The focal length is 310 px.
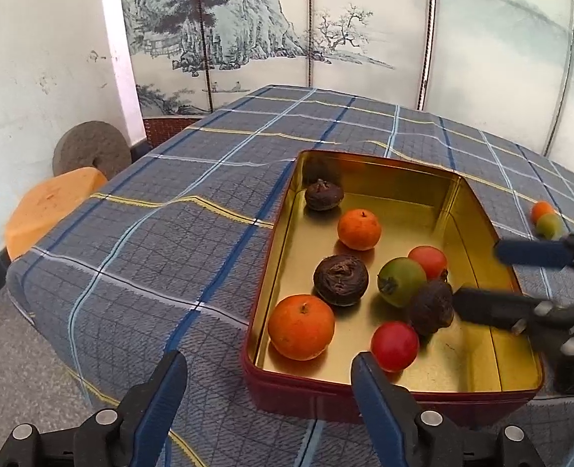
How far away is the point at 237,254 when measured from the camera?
25.7 cm

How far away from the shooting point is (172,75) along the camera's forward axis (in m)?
1.362

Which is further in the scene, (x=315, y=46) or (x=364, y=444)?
(x=315, y=46)

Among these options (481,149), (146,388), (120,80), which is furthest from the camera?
(120,80)

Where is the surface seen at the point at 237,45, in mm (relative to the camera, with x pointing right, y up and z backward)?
(-201, 846, -1178)

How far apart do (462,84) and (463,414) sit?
40.03 inches

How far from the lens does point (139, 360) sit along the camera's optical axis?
7.03 inches

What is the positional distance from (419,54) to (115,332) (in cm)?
107.4

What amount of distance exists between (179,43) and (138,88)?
0.399m

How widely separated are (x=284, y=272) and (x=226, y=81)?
133.2 cm

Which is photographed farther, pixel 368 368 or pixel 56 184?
pixel 56 184

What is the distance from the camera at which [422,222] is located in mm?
297

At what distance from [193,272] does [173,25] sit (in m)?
1.473

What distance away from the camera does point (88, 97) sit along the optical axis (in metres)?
1.271

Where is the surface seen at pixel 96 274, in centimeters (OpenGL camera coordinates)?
(-16.7, -3.1, -23.1)

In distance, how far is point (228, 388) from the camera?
0.163 meters

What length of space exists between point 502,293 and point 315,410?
11.1 centimetres

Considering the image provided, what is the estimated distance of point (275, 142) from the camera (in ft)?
1.435

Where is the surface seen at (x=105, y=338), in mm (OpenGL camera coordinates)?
(-135, -75, -189)

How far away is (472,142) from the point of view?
51.6cm

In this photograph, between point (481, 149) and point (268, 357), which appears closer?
point (268, 357)

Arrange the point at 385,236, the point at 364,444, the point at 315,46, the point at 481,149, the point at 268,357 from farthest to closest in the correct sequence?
the point at 315,46
the point at 481,149
the point at 385,236
the point at 268,357
the point at 364,444

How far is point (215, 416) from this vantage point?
15.3cm
